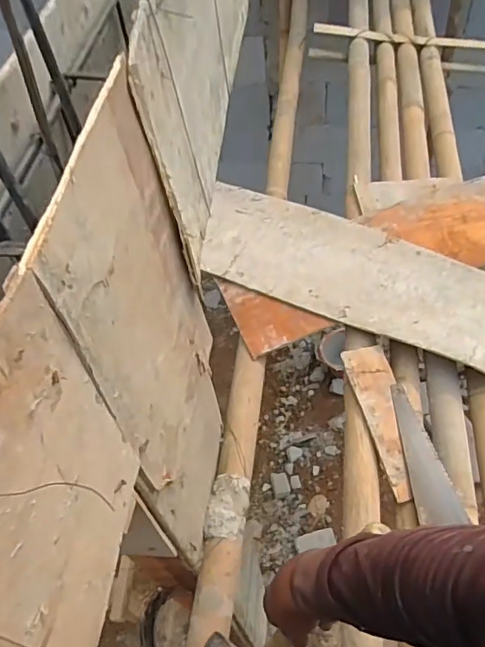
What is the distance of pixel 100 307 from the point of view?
1.283 feet

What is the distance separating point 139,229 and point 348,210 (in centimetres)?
81.1

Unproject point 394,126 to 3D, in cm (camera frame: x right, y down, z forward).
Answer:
(42.4, -52.2, 144.6)

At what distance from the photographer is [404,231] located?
1106mm

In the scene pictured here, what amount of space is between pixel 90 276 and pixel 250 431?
559mm

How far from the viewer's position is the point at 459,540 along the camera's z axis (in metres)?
0.31

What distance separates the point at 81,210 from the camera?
0.37 m

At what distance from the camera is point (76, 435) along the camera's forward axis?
13.84 inches

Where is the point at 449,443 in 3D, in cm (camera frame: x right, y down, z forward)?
(35.0, 20.2, 78.5)

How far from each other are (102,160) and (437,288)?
0.73 meters

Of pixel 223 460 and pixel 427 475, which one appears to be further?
pixel 223 460

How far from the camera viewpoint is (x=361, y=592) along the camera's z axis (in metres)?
0.36

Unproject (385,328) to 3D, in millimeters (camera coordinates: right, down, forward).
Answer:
(269, 14, 919)

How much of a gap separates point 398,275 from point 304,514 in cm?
190.7

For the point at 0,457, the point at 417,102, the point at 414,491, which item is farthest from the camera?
the point at 417,102

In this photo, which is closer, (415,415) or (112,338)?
(112,338)

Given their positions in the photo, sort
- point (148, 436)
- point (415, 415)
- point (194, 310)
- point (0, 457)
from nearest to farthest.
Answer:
point (0, 457), point (148, 436), point (194, 310), point (415, 415)

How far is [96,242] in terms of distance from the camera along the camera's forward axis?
1.286 ft

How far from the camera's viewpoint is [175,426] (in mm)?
587

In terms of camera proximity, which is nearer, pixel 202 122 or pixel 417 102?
pixel 202 122

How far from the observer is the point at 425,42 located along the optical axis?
5.529 ft

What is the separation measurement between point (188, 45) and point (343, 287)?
49.1 centimetres

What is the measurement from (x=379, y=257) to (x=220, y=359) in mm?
431
